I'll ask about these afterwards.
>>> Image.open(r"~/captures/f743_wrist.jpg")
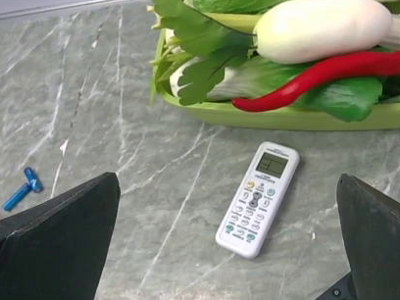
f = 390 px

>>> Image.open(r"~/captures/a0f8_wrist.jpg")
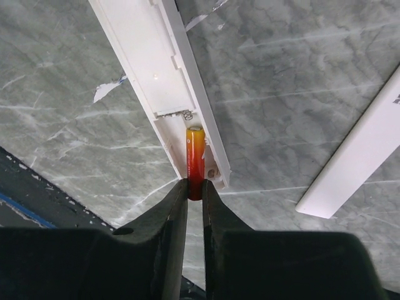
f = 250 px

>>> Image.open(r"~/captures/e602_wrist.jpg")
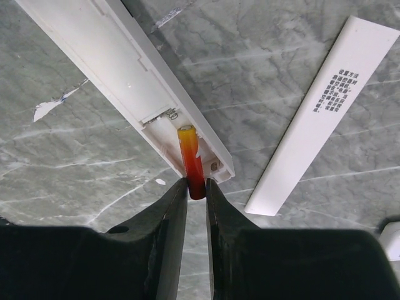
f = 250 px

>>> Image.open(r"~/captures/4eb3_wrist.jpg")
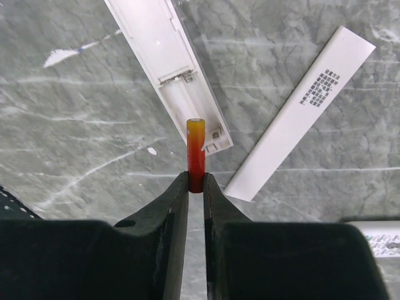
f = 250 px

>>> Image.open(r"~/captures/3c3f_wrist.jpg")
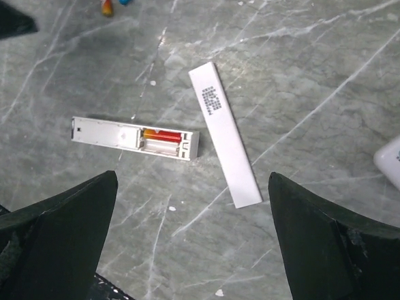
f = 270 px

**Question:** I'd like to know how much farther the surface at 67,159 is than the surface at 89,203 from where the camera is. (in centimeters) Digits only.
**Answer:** 23.3

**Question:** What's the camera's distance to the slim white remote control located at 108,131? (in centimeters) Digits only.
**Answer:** 29.6

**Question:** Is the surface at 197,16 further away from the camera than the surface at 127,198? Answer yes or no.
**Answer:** no

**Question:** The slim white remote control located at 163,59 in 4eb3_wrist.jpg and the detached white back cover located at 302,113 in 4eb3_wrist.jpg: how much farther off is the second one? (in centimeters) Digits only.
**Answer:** 4.4

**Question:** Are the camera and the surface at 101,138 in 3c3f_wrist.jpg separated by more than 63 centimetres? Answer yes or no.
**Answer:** no

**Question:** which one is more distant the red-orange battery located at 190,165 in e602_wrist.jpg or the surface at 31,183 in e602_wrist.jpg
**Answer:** surface at 31,183 in e602_wrist.jpg

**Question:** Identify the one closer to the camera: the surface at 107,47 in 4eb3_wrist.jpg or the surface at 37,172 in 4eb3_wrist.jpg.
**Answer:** surface at 107,47 in 4eb3_wrist.jpg

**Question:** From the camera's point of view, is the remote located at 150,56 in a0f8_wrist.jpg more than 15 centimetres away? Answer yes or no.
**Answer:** no

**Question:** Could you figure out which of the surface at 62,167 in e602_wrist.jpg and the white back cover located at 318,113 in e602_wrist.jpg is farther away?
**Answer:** surface at 62,167 in e602_wrist.jpg

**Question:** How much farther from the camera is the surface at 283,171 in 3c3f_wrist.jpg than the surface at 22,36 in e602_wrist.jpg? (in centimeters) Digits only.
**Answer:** 14.5

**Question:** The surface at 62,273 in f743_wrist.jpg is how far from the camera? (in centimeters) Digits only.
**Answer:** 11.0

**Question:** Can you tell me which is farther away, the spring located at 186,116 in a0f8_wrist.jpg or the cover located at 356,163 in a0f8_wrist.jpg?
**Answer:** cover

